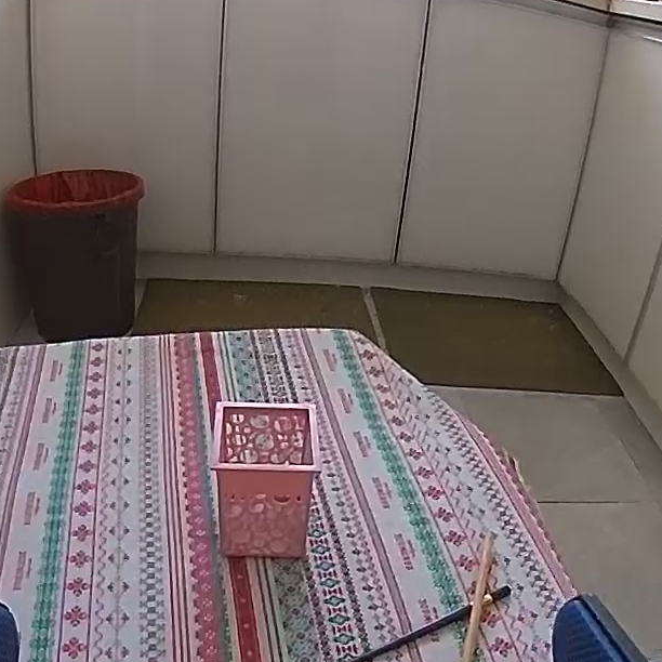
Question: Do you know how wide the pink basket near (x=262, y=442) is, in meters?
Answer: 0.068 m

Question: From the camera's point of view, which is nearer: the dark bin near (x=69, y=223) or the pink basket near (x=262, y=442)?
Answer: the pink basket

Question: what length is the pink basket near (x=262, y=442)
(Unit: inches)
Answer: 4.7 in

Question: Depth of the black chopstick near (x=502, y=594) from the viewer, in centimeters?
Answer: 50.1 cm

